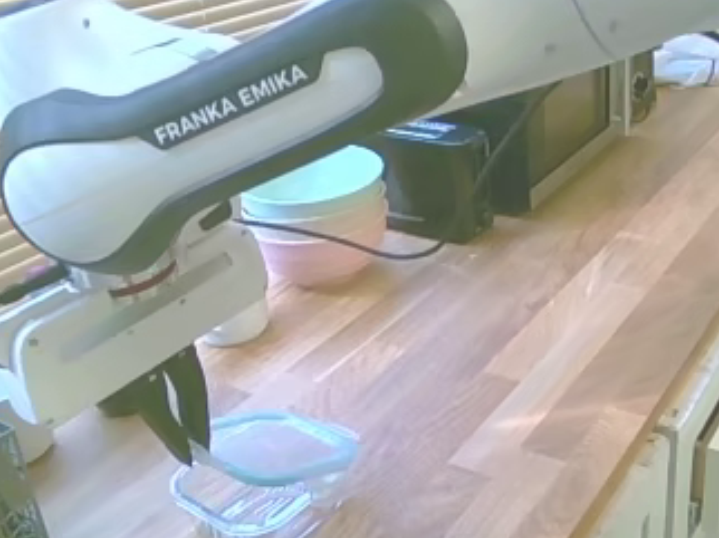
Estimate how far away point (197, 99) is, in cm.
39.7
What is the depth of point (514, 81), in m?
0.41
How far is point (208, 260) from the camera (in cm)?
64.7
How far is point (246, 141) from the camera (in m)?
0.40
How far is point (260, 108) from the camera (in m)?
0.40
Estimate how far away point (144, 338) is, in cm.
61.4
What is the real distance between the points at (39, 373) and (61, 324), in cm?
3.3
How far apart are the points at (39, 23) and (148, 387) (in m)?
0.26
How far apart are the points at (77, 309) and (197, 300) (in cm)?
9.2
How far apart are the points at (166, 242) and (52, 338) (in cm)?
17.4
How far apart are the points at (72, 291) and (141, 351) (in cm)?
6.8
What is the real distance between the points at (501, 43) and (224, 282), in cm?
35.1
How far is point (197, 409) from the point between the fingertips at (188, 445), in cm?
3.6
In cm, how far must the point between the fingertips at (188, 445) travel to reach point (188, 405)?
4.2
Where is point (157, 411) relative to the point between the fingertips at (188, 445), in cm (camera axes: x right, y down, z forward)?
-1.0, -3.3, -4.1
